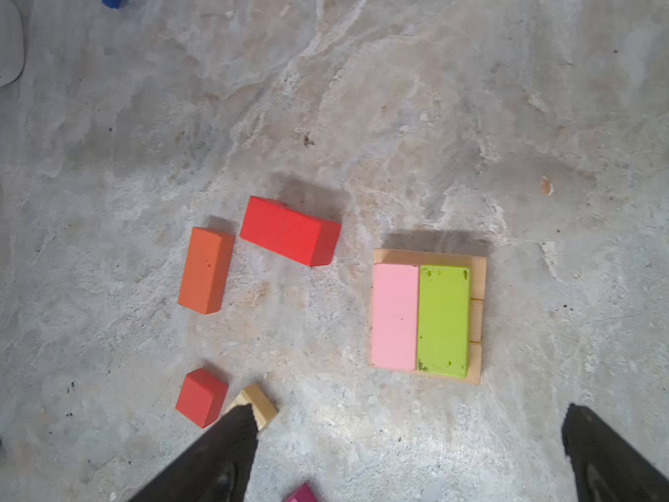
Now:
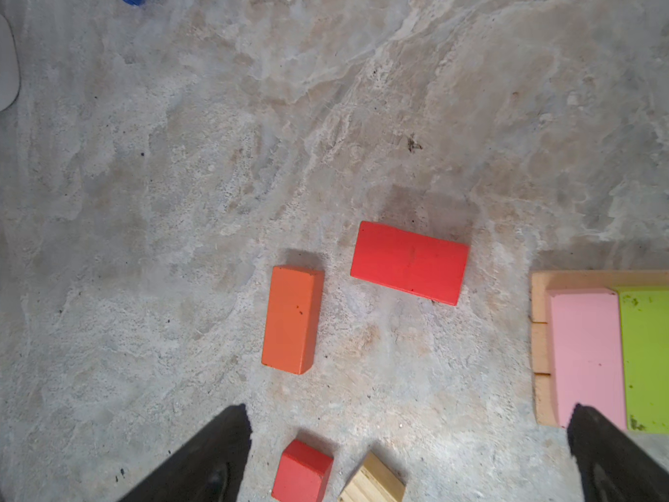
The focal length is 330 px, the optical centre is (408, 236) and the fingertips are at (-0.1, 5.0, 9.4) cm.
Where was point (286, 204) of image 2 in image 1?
[212, 180]
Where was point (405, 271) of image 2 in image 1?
[277, 237]
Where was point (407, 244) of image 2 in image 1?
[281, 216]
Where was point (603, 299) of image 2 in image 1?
[408, 270]
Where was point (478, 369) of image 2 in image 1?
[338, 323]
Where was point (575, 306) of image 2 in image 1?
[390, 274]
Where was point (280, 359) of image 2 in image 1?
[191, 301]
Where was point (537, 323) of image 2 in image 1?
[372, 287]
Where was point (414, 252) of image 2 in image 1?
[285, 223]
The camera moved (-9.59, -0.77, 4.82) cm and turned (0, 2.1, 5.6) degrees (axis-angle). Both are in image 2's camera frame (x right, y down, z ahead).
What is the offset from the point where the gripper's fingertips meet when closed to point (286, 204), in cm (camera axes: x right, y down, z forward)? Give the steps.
Same point in image 1: (212, 180)
Lens distortion: small
With the camera's turn undone = (212, 180) rotated by (0, -2.1, -5.6) degrees = (191, 199)
Parallax in x = 191 - 286 = -95 px
Pixels from centre = 191 - 408 = -217 px
Depth = (focal length × move right - pixels from centre × move ahead) / parallax = (330 × (-9.59) - (-217) × 4.82) / (-95) = (-3164.7 - (-1045.94)) / (-95) = -2118.76 / (-95) = 22.3 cm
Right of the camera ≈ -8.2 cm
Down from the camera ≈ -2.0 cm
From the fingertips = (right, down, depth) - fingertips = (-8.2, -2.0, 22.3) - (-0.1, 5.0, 9.4) = (-8.1, -7.0, 12.9) cm
Between the fingers? no
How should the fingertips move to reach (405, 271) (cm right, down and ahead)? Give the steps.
Same point in image 1: (277, 237)
Lens distortion: small
With the camera's turn undone = (277, 237) rotated by (0, -2.1, -5.6) degrees = (264, 251)
Parallax in x = 264 - 405 = -141 px
Pixels from centre = 264 - 408 = -144 px
Depth = (focal length × move right - pixels from centre × move ahead) / parallax = (330 × (-9.59) - (-144) × 4.82) / (-141) = (-3164.7 - (-694.08)) / (-141) = -2470.62 / (-141) = 17.5 cm
Right of the camera ≈ -0.1 cm
Down from the camera ≈ 1.7 cm
From the fingertips = (right, down, depth) - fingertips = (-0.1, 1.7, 17.5) - (-0.1, 5.0, 9.4) = (0.0, -3.3, 8.1) cm
Between the fingers? no
